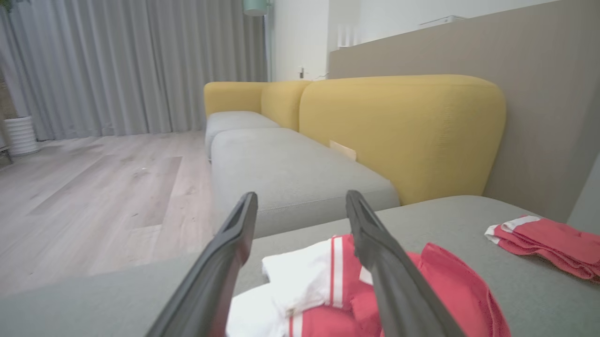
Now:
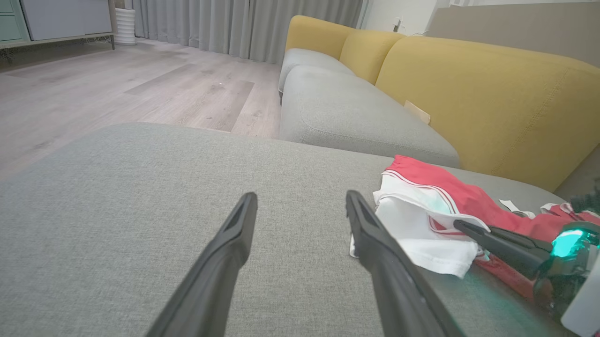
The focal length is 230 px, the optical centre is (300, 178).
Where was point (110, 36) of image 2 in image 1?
[5, 151]
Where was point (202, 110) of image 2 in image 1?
[125, 208]
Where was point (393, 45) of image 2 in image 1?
[303, 91]
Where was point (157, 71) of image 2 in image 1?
[66, 175]
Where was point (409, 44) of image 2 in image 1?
[316, 89]
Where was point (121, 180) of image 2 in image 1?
out of view
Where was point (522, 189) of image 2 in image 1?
[461, 210]
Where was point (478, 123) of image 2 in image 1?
[398, 150]
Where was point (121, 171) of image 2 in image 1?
out of view
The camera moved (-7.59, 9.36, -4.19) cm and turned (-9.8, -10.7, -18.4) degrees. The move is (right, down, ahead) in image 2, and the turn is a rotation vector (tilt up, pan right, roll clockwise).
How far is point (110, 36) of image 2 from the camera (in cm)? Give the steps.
Match in image 1: (5, 151)
Lens distortion: too large to triangulate
Depth ≈ 219.5 cm
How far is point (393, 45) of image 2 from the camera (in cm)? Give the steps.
Match in image 1: (303, 91)
Lens distortion: small
Without the rotation = (303, 91) rotated by (9.8, 10.7, 18.4) degrees = (386, 53)
Shift in y = 53 - 45 = 8 px, too small to triangulate
Depth ≈ 148.0 cm
